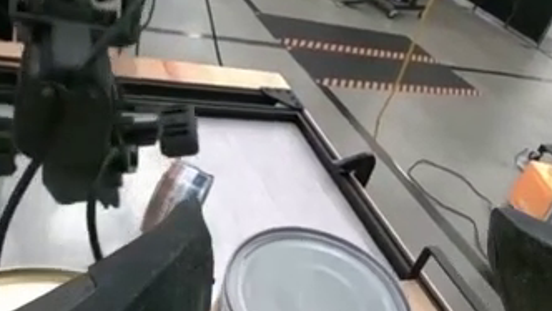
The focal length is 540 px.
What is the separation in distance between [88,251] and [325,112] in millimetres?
2568

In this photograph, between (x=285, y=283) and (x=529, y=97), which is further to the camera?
(x=529, y=97)

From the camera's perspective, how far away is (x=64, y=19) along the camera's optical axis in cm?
36.4

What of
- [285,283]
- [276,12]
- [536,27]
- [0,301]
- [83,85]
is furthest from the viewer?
[536,27]

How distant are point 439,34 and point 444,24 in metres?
0.455

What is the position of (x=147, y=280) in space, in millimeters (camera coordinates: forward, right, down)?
(76, -18, 17)

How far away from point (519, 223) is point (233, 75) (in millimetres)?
877

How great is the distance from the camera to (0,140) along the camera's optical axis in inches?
18.29

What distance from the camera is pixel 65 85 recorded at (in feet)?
1.110

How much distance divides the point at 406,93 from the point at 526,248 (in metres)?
3.673

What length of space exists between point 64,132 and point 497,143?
11.295ft

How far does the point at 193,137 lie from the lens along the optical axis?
482 mm

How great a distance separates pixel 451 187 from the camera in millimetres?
2761

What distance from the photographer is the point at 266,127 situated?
0.857 metres

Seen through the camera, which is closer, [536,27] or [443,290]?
[443,290]

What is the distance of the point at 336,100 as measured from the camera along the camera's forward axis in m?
3.231

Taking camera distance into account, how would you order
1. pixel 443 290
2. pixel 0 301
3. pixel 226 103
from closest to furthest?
pixel 0 301 < pixel 443 290 < pixel 226 103

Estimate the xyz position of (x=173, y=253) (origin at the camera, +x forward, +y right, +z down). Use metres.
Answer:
(0.085, -0.016, 0.015)

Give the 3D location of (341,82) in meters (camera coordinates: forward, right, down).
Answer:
(3.510, 0.436, -0.481)

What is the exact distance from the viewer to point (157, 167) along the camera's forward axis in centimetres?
69.3

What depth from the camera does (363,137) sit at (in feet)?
9.449

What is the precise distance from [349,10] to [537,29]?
240.2 centimetres

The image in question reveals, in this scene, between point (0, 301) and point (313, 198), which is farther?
point (313, 198)
